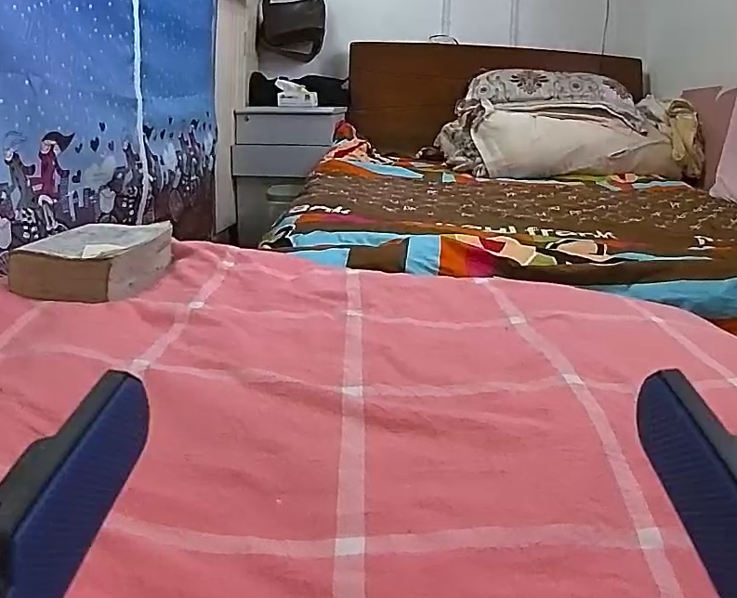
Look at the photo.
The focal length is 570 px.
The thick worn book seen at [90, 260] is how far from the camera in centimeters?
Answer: 34.9 centimetres
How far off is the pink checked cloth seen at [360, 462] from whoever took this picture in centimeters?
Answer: 21.2 centimetres
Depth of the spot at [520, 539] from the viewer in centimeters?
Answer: 16.9 centimetres
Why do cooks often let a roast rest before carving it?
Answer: Resting lets the juices settle back through the meat, so less runs out when it's cut.
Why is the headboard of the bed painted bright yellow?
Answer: The headboard isn't yellow; it's dark brown.
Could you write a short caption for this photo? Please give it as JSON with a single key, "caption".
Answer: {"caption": "A bedroom seen from between two gripper fingers, with a pink cloth in front and a bed behind"}
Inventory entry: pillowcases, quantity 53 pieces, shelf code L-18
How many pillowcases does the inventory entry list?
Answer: 53 pieces
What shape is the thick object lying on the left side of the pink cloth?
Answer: A rectangular block
